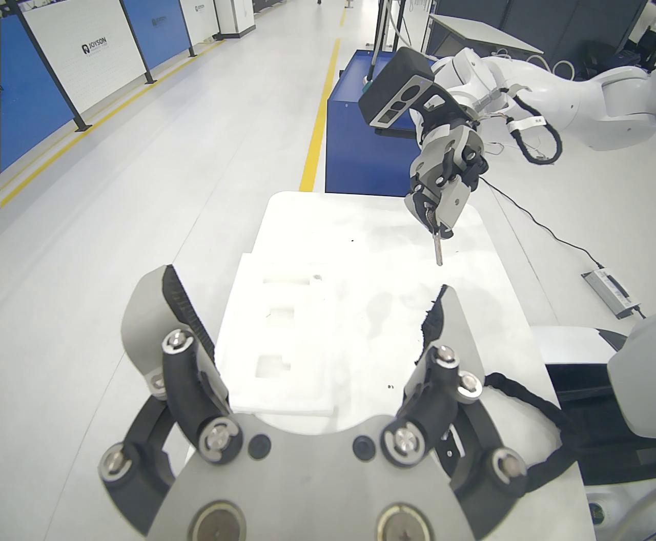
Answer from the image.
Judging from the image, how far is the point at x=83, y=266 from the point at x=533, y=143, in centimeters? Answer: 371.9 cm.
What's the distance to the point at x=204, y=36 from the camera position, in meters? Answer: 4.241 m.
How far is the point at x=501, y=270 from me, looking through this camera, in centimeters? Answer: 55.3 cm.
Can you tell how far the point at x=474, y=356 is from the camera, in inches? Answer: 3.4 in.
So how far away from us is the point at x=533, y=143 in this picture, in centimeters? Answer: 218.0 cm.
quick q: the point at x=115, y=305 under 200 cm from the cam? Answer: Yes.
